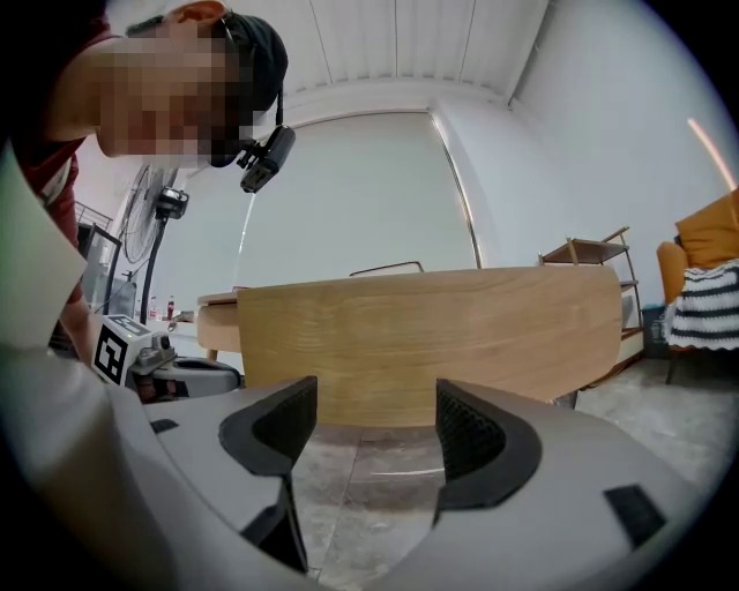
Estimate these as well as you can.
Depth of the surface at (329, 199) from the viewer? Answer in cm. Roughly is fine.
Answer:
About 119 centimeters.
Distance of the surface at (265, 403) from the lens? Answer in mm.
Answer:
Depth: 55 millimeters.
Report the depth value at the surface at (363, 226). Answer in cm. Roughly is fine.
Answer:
It's roughly 113 centimeters from the lens.
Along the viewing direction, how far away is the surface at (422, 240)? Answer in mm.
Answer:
About 1084 millimeters.
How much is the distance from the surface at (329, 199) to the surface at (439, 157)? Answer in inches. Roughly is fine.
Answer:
Best guess: 40 inches.
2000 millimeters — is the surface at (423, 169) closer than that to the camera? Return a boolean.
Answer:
true
